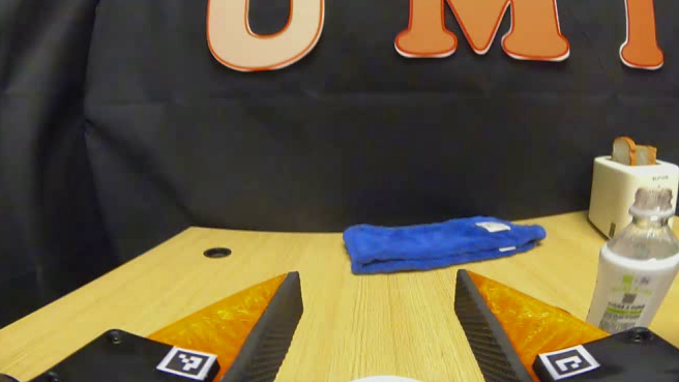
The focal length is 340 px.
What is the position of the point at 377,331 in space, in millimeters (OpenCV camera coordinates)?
(41, 202, 378)

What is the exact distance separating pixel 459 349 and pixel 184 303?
0.371 m

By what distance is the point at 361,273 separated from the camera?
0.549 metres

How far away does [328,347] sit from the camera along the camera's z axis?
35.1 cm

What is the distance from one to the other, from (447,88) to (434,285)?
401 millimetres

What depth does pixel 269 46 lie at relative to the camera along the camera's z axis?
0.619m

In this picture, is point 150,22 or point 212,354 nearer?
point 212,354

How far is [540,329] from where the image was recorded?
89mm

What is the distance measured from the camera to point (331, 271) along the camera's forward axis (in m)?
0.563

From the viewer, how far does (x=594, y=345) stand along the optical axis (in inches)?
2.58

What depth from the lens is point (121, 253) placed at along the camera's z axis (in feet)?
2.448

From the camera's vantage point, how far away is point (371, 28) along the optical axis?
1.846ft

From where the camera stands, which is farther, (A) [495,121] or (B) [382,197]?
(B) [382,197]

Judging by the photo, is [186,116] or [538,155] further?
[186,116]

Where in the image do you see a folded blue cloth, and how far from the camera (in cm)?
(442, 243), 55.7 cm

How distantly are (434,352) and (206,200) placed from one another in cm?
63.1

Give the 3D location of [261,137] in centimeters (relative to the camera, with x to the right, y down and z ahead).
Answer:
(-16.7, -12.5, 68.0)

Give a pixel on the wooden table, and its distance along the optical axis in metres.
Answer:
[375,318], 0.410 metres

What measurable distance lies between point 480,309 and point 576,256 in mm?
480
